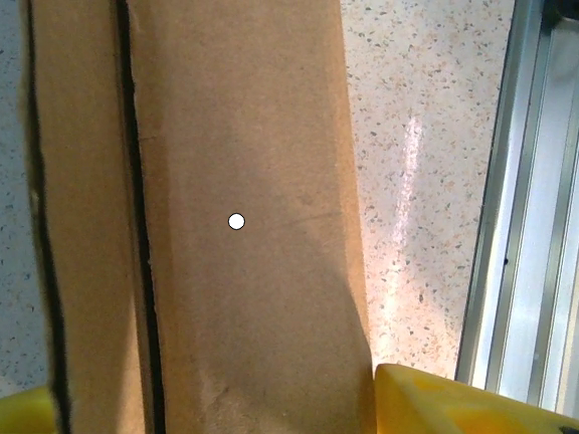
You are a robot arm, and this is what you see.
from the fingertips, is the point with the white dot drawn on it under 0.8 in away No.
